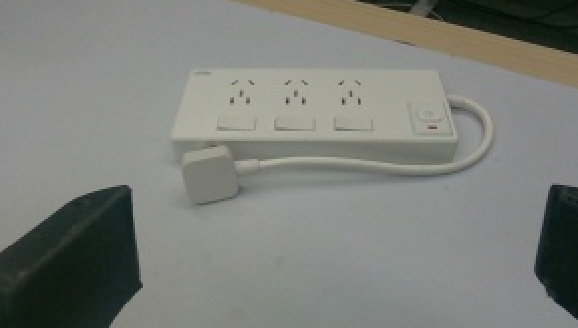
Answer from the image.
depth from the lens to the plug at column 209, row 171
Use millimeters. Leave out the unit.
294
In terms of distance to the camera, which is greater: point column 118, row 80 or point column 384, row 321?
point column 118, row 80
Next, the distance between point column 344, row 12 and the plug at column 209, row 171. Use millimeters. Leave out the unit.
313
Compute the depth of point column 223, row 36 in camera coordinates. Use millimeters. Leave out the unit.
452
